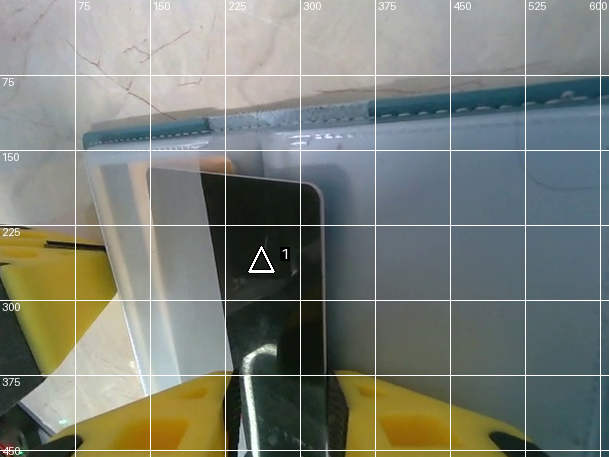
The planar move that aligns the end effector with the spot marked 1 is 5 mm to the left and 29 mm up.
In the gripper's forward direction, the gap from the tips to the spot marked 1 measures 11 mm.
